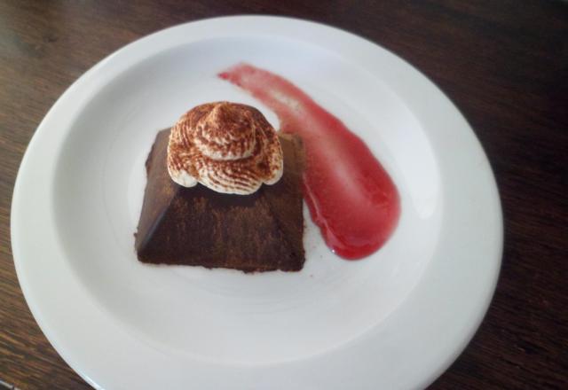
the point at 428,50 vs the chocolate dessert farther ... the point at 428,50
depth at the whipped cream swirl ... 24.9 cm
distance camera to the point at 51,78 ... 32.9 cm
